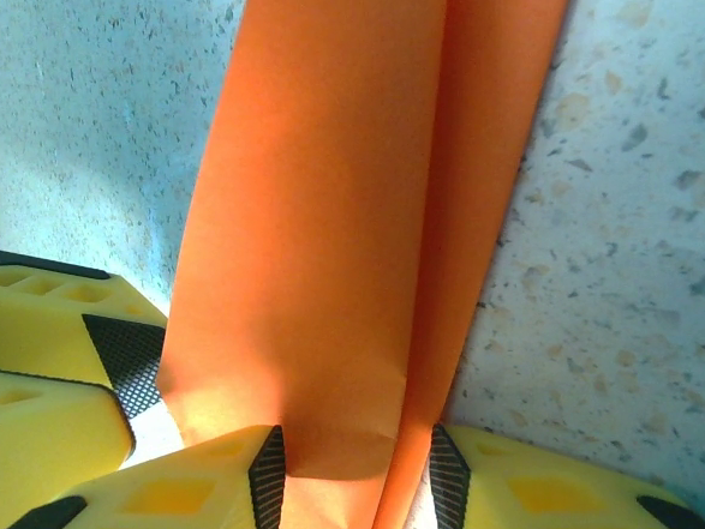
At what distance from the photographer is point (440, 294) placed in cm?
8.5

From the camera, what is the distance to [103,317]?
10.9 centimetres

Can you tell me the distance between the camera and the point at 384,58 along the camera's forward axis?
0.247 feet

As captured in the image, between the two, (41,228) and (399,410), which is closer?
(399,410)

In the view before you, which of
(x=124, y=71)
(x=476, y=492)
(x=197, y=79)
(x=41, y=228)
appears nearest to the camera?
(x=476, y=492)

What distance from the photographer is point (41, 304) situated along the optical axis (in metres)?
0.11

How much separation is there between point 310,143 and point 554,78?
41 mm

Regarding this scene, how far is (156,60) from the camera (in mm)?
151

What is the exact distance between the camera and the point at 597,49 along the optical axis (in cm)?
6.1

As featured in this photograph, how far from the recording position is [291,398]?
0.335ft

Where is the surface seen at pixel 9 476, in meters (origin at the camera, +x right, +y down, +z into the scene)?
(-0.054, 0.033, 0.072)

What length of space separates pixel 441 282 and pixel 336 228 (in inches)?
0.84

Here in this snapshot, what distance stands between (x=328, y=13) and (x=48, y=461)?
0.282ft

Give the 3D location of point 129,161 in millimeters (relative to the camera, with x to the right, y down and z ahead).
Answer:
(-89, -41, 187)

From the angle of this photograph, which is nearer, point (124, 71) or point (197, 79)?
point (197, 79)

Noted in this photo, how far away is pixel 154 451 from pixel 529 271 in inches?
9.50

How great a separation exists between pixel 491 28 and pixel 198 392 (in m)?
0.10

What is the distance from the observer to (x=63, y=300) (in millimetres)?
115

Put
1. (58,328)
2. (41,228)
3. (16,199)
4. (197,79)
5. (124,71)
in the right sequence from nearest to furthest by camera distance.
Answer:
(58,328)
(197,79)
(124,71)
(41,228)
(16,199)

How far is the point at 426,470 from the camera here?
10.1cm

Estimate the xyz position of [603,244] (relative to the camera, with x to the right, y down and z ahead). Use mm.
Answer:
(35, -3, 65)

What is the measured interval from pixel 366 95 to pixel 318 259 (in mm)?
31

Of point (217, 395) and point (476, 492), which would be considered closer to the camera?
point (476, 492)
